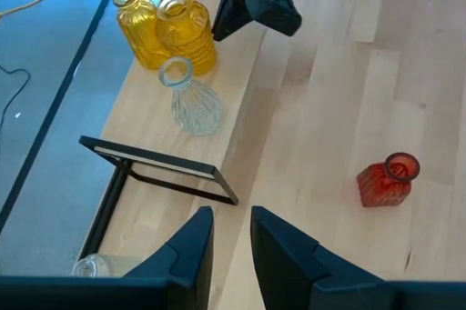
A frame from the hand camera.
**After turning this image a quarter turn counterclockwise, is the yellow vase seen at x=136, y=13 above or below the red vase seen at x=385, y=178?**
Below.

**If the robot exchanged the positions of the red vase seen at x=385, y=178 and the yellow vase seen at x=136, y=13, would the red vase seen at x=385, y=178 appear on the right or left of the yellow vase seen at x=136, y=13?**
Left.

